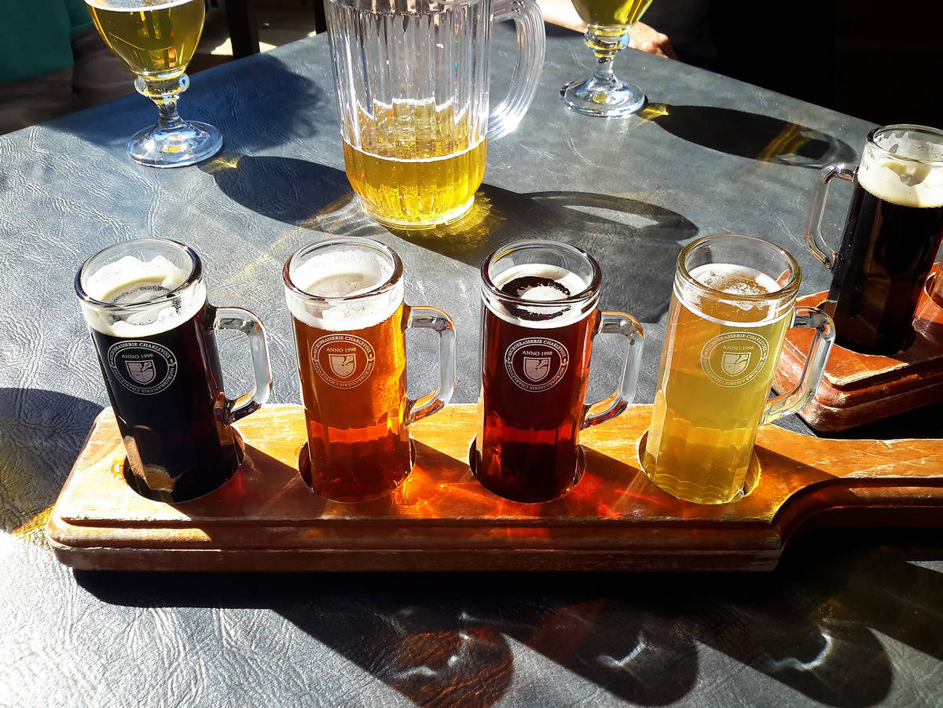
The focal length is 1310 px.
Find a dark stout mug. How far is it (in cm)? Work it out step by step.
Position in the image: (168, 365)
Endpoints: (133, 241), (203, 494)
Apparent size = √((203 - 133)² + (494 - 241)²) = 263 px
Physical size ≈ 10.8 cm
Depth = focal length · physical size / apparent size = 1310 · 10.8 / 263 = 53.8 cm
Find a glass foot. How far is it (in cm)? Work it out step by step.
Position in the image: (174, 145)
Endpoints: (127, 150), (221, 138)
Apparent size = √((221 - 127)² + (150 - 138)²) = 95 px
Physical size ≈ 6.3 cm
Depth = focal length · physical size / apparent size = 1310 · 6.3 / 95 = 86.9 cm
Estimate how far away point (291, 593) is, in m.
0.544
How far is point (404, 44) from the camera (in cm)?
70.3
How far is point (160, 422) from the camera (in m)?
0.540
